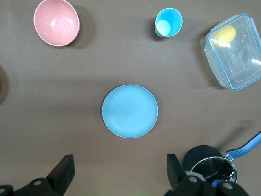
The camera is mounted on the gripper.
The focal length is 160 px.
### Tell me whether the jaws would still fall short of the blue plate at pixel [129, 111] once pushed 0.7 m along their axis.
No

### How far do the fingertips need to slide left or right to match up with the blue plate at pixel [129, 111] in m?
Right 0.009 m

